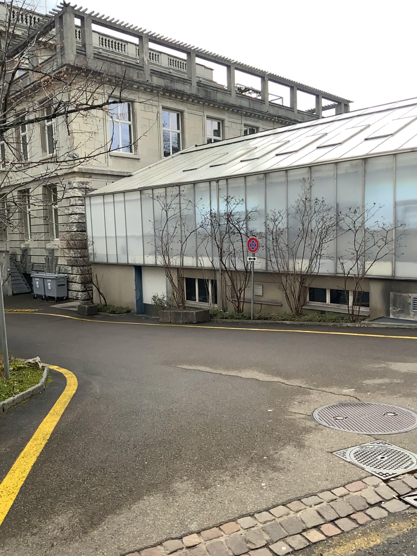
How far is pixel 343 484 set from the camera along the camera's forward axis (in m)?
3.00

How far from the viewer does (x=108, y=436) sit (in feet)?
12.9

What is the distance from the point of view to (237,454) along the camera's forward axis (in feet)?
11.5

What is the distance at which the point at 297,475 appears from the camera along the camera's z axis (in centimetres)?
312

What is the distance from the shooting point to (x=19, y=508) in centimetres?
281

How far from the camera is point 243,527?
8.36 feet

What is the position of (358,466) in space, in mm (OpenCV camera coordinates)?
(1042, 1348, 3193)

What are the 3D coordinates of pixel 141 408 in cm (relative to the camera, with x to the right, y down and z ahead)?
(-67, 139, 470)

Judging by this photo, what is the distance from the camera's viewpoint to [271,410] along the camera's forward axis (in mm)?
4484

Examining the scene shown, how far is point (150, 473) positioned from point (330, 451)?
4.44ft

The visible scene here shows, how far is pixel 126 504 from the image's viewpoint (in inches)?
111

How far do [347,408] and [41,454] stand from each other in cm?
278

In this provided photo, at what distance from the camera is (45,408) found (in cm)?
474

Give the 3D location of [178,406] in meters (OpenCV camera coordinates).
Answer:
(-0.30, 1.38, 4.75)
